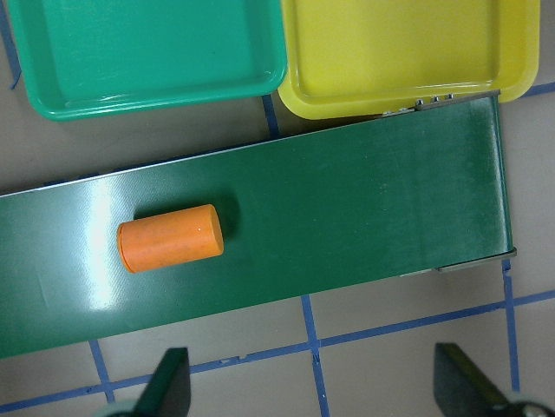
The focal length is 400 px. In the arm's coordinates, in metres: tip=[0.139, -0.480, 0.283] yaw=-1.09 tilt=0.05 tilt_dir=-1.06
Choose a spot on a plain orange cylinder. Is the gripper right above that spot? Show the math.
Plain orange cylinder: pixel (182, 236)
Spot straight below the gripper: (281, 245)
Offset right in the image ≈ -0.085 m
Offset up in the image ≈ 0.017 m
Image right, in the arm's axes = (cos(yaw), sin(yaw)) = (cos(-1.09), sin(-1.09)) = (0.462, -0.887)
Image up, in the arm's axes = (-sin(yaw), cos(yaw)) = (0.887, 0.462)
Move = offset right * image right + offset up * image up = -0.085 * (0.462, -0.887) + 0.017 * (0.887, 0.462) = (-0.024, 0.083) m
New position = tip + move = (0.139, -0.480) + (-0.024, 0.083) = (0.115, -0.397) m
Distance to move = sqrt((-0.024)^2 + 0.083^2) = 0.086 m
Lined up (within 0.02 m)? 0.086 >= 0.02, so no
